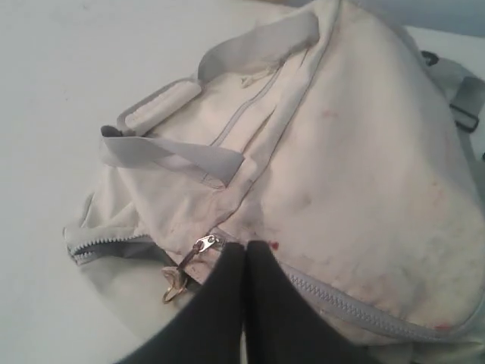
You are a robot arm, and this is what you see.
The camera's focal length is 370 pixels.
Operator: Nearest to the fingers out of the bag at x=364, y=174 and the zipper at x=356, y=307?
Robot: the zipper
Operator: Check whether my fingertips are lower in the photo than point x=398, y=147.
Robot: yes
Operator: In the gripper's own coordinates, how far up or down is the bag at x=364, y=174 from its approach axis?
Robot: down 0.064 m
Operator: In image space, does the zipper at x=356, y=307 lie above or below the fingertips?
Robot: below
